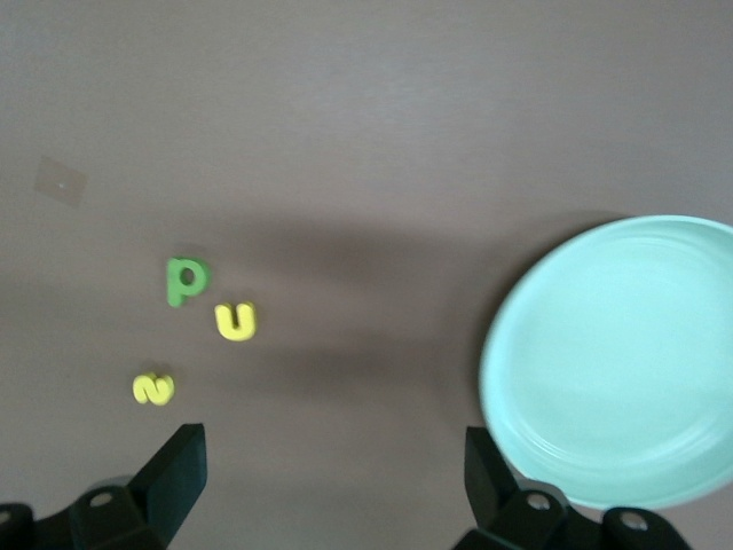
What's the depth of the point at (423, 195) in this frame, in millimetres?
The point at (423, 195) sits about 273 mm away.
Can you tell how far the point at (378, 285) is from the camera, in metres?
Around 0.287 m.
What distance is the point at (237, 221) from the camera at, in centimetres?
Around 27.9 cm.
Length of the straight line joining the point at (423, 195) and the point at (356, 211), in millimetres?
Just about 42 mm.
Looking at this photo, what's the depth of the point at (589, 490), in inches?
Looks like 11.7 in.
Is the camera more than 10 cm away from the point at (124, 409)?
Yes.
